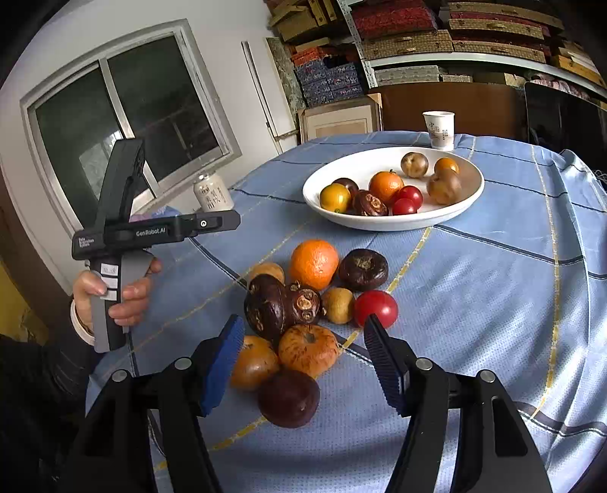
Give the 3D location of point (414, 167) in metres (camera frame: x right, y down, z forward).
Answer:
(0.167, -0.140, 0.310)

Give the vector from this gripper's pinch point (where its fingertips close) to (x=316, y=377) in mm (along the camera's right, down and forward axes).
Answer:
(6, 43, 13)

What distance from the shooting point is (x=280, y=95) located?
4.610 ft

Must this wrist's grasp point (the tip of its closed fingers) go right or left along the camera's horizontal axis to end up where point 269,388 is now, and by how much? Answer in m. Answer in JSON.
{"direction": "left", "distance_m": 0.022}

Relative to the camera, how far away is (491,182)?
0.876 ft

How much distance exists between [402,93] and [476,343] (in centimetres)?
139.4

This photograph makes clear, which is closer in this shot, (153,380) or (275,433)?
(153,380)

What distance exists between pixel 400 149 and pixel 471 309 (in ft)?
1.078

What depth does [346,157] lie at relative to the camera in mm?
390

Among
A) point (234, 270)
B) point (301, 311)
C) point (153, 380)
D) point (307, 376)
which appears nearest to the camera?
point (153, 380)

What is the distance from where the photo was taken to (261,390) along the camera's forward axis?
0.123m

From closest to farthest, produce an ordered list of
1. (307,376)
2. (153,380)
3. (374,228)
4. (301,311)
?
1. (153,380)
2. (307,376)
3. (301,311)
4. (374,228)

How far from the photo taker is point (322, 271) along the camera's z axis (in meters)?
0.195

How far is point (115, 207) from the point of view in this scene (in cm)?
14.7

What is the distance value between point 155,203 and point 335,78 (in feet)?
4.660

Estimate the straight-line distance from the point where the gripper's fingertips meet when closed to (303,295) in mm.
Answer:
55

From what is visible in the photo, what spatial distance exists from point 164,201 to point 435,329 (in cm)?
142.1

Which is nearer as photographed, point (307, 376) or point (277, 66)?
point (307, 376)

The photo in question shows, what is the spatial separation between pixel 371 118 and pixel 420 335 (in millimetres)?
1386

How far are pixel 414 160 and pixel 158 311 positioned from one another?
427mm

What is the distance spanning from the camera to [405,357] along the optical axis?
78 mm

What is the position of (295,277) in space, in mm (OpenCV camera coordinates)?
(-8, 16, 201)

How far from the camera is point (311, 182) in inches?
13.53

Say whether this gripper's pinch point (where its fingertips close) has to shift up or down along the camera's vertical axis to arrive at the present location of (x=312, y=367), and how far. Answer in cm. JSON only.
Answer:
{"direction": "down", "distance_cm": 3.3}

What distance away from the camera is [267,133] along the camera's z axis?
4.829ft

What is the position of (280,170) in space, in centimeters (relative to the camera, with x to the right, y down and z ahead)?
(-6.2, -22.3, 56.3)

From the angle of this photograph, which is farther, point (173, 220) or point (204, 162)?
point (204, 162)
